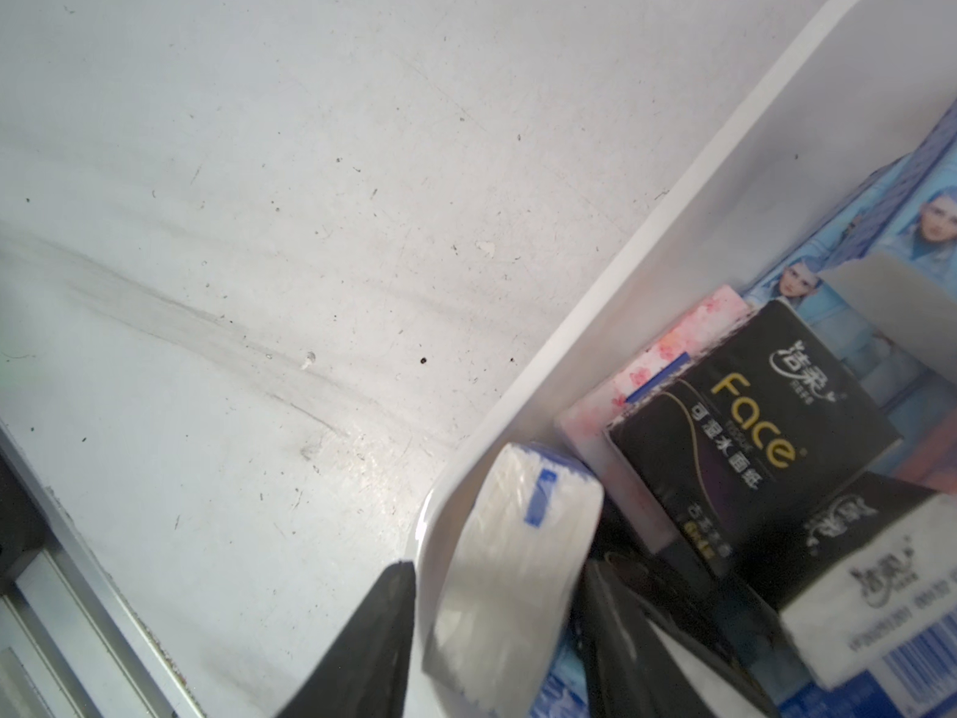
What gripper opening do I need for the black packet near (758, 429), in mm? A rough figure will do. About 61 millimetres
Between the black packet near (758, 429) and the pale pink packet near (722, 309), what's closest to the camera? The black packet
